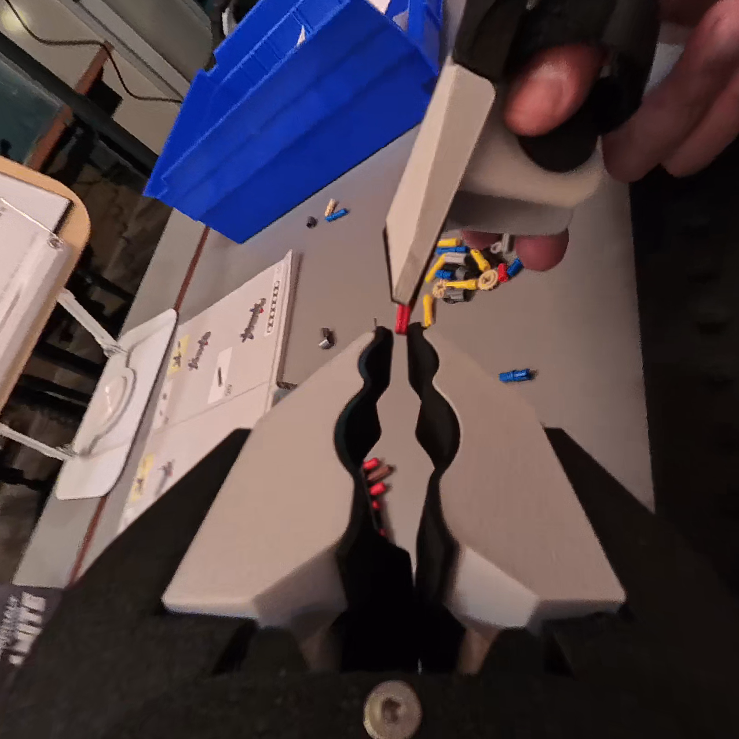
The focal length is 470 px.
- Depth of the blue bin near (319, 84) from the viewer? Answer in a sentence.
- The z-distance from the camera to the blue bin near (319, 84) is 36.6 cm.
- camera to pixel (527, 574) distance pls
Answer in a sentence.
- Pixel (527, 574) sits 6.5 cm from the camera.
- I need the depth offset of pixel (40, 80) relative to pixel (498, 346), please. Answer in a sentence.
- Relative to the camera, pixel (40, 80) is deeper than pixel (498, 346) by 45.2 cm.
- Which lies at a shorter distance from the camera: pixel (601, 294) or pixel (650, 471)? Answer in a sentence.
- From the camera's viewpoint, the closer of pixel (601, 294) and pixel (650, 471) is pixel (650, 471).
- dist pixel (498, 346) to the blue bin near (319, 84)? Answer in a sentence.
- Measured in 3D, the distance from pixel (498, 346) to the blue bin near (319, 84) is 26.0 cm.
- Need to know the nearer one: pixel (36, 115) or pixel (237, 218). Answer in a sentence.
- Of pixel (36, 115) and pixel (237, 218), the one in front from the camera's view is pixel (237, 218).
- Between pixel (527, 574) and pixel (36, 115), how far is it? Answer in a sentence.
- The distance separating pixel (36, 115) and pixel (527, 574) is roughly 505.5 cm.
